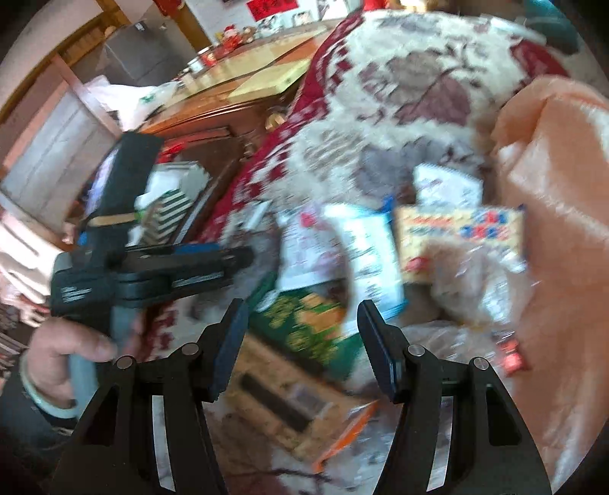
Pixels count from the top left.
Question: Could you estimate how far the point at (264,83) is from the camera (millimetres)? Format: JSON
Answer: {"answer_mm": 438}

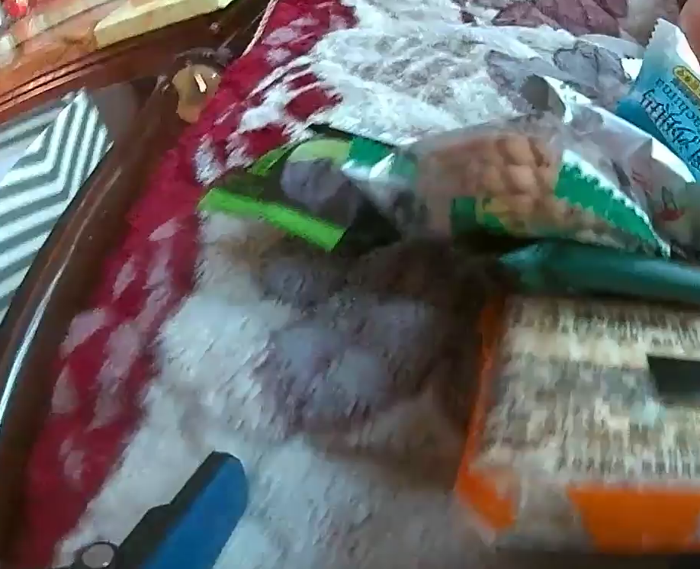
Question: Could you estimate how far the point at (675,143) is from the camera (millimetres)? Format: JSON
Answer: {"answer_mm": 115}

